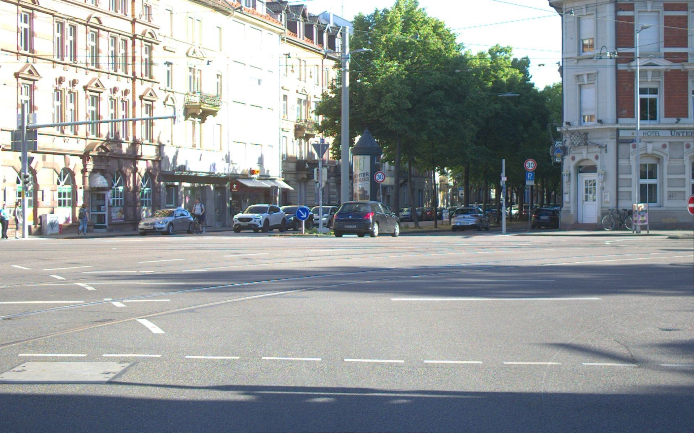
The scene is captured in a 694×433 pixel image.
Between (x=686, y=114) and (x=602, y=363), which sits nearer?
(x=602, y=363)

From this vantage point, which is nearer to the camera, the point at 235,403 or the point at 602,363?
the point at 235,403

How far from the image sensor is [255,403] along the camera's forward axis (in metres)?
8.70

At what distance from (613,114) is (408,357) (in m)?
48.6

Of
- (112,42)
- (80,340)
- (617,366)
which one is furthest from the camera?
(112,42)

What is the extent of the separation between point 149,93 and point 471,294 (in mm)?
57701

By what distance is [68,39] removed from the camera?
6529 centimetres

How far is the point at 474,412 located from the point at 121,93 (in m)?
64.3

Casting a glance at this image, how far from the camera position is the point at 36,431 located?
24.6 feet

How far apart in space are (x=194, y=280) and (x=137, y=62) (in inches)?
2142

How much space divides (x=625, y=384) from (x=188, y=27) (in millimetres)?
71552

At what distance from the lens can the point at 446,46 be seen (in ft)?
225

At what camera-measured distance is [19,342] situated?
12.0 metres

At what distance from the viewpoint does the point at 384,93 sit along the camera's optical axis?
67.9 meters

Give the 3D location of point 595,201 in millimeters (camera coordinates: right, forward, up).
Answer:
(11980, 59200, 479)

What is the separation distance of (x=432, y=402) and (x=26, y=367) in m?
3.56

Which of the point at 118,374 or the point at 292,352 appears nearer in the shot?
the point at 118,374

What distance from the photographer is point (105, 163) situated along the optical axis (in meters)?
68.3

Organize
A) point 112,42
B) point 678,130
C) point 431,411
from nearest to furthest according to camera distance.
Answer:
point 431,411
point 678,130
point 112,42

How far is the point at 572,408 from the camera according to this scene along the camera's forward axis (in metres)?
8.75

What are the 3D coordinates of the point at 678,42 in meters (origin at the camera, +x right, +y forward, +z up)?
(15.48, 57.47, 7.85)

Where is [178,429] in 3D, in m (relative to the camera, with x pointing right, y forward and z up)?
(-1.05, 7.80, -1.36)

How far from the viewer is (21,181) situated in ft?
198
